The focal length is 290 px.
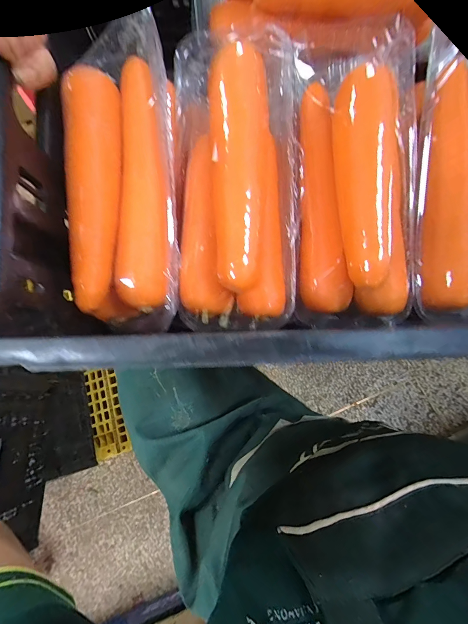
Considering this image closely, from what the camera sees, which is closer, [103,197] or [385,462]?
[103,197]

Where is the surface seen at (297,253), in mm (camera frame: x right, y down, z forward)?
(53, -49, 248)

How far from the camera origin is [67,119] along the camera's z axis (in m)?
0.202

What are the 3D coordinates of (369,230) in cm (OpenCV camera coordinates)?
(9.5, -5.8, 20.8)

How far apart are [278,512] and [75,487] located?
4.647ft

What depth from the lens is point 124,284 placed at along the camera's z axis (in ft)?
0.688

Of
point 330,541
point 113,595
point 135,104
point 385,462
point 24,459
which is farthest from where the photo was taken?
point 113,595

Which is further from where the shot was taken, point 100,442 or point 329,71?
point 100,442

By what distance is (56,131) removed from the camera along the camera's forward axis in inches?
7.85

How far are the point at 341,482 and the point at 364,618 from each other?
90mm

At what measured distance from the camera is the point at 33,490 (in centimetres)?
72.9

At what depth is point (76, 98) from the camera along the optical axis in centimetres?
20.2

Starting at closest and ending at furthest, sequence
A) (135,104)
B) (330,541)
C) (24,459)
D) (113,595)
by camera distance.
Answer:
1. (330,541)
2. (135,104)
3. (24,459)
4. (113,595)

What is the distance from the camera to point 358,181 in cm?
20.7

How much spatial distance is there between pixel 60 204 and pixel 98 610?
5.189 ft

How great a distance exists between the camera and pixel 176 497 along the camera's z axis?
45.0cm

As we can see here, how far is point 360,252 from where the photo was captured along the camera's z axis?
0.211m

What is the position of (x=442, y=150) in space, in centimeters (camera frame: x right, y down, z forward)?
(15.6, -12.0, 22.0)

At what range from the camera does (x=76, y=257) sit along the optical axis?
203 millimetres

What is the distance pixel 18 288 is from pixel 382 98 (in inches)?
10.24

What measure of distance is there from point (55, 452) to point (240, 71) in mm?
1113

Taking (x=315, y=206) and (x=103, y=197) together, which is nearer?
(x=103, y=197)

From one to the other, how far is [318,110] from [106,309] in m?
0.225
